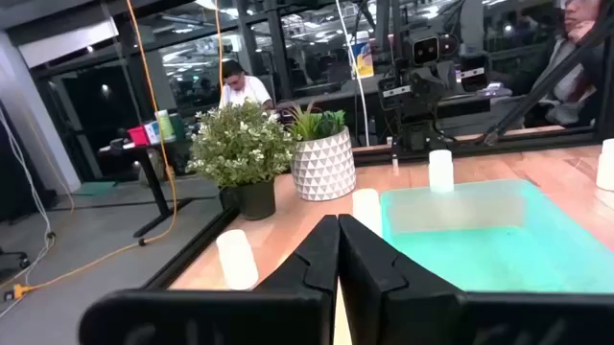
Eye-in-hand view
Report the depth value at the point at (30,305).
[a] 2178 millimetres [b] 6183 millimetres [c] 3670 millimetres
[a] 2178 millimetres
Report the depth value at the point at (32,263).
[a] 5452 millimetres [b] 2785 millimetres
[b] 2785 millimetres
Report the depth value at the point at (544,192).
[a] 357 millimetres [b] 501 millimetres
[b] 501 millimetres
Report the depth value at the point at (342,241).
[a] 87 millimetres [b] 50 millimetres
[a] 87 millimetres
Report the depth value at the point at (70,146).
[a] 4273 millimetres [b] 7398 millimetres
[a] 4273 millimetres
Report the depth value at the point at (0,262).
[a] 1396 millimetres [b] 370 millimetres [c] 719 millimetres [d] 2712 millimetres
[d] 2712 millimetres
